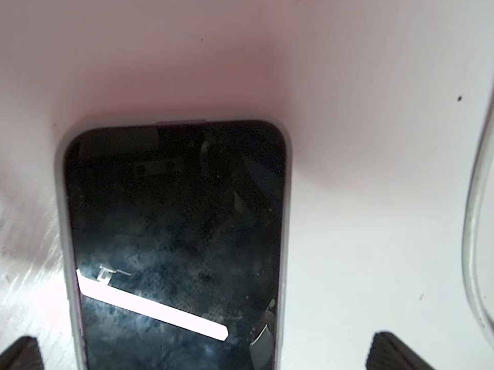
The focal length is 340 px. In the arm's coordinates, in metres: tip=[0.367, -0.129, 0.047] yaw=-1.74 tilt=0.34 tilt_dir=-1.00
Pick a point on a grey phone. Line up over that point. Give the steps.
Grey phone: pixel (174, 249)
Spot straight below the gripper: (187, 293)
Gap right in the picture ≈ -0.004 m
Gap up in the picture ≈ 0.017 m
Picture right, in the arm's axes = (cos(yaw), sin(yaw)) = (cos(-1.74), sin(-1.74)) = (-0.168, -0.986)
Picture up, in the arm's axes = (-sin(yaw), cos(yaw)) = (0.986, -0.168)
Move = gap right * picture right + gap up * picture up = -0.004 * (-0.168, -0.986) + 0.017 * (0.986, -0.168) = (0.017, 0.001) m
Target = tip + move = (0.367, -0.129) + (0.017, 0.001) = (0.384, -0.128) m
Distance to move = sqrt(0.017^2 + 0.001^2) = 0.017 m
Lined up before the move (within 0.02 m)? 0.017 < 0.02, so yes
